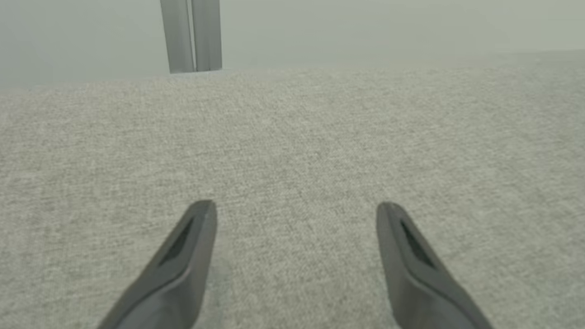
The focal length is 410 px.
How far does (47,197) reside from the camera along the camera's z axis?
0.128 meters

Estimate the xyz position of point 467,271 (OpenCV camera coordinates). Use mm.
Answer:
(50, 30, 113)

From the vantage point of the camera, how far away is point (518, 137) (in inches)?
7.11

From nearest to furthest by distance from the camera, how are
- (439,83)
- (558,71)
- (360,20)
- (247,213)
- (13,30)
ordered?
(247,213) < (439,83) < (558,71) < (13,30) < (360,20)

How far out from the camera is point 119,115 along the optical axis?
0.180 metres

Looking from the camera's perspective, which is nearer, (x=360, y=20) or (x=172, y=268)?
(x=172, y=268)

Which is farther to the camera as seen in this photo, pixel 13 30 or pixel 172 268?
pixel 13 30

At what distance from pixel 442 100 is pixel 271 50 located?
42.8 cm

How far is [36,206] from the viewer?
125 millimetres

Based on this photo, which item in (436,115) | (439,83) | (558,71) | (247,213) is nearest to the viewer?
(247,213)

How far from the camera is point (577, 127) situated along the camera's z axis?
0.193m

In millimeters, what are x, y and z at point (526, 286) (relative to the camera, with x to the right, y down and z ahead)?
(65, 34, 110)

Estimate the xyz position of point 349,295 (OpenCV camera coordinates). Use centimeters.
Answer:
(1.5, 3.4, 10.4)

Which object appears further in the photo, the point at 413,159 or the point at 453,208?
the point at 413,159

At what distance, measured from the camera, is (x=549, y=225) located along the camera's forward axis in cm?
13.2

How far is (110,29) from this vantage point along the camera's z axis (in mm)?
507

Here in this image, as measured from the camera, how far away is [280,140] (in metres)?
0.168

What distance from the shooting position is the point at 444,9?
0.666 metres

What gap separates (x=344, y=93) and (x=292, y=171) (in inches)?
3.07

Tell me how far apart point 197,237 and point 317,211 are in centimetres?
5.1

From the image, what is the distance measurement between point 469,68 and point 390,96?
0.253 ft

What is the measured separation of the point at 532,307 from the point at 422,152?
0.243ft

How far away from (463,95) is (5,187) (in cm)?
21.0
